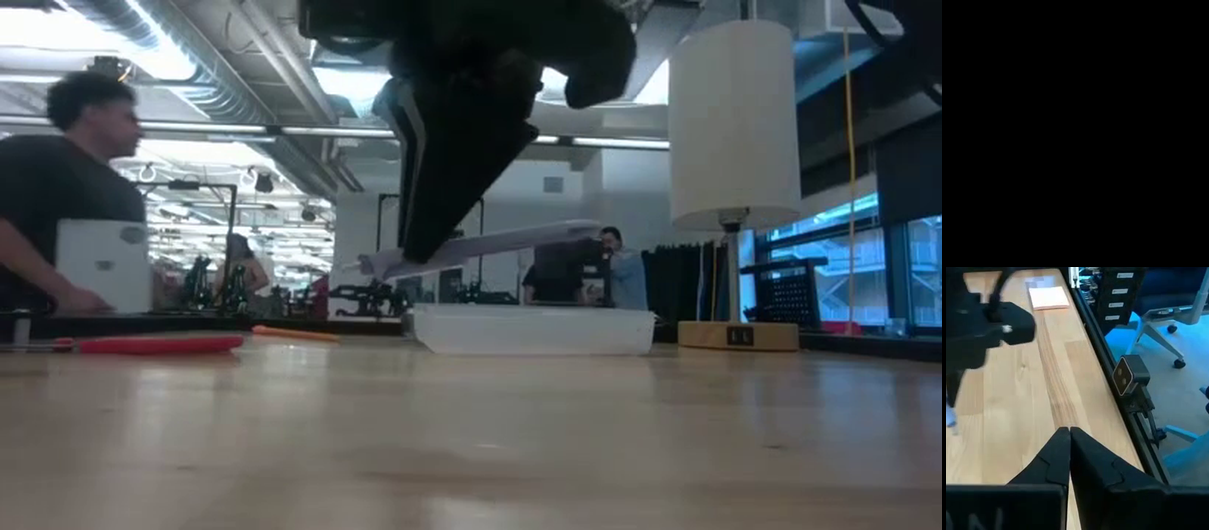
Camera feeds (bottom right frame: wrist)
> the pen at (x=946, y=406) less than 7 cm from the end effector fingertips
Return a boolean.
False
